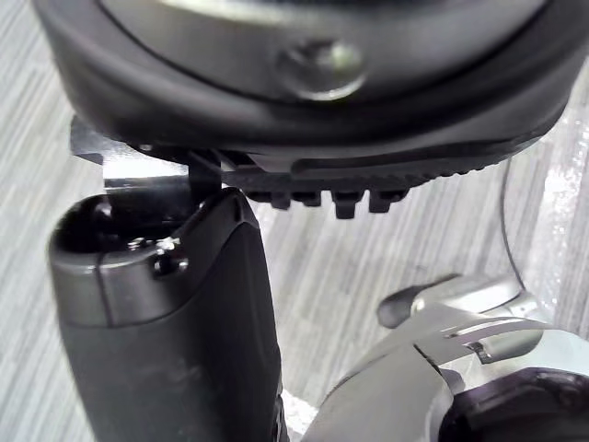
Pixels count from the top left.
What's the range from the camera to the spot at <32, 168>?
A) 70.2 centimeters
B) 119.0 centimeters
A) 70.2 centimeters

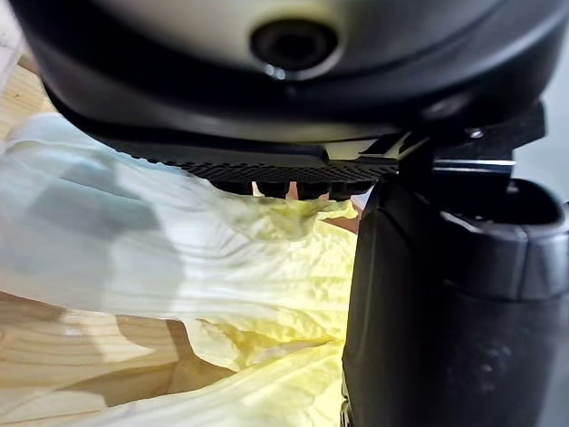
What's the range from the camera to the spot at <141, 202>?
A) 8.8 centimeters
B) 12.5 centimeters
B) 12.5 centimeters

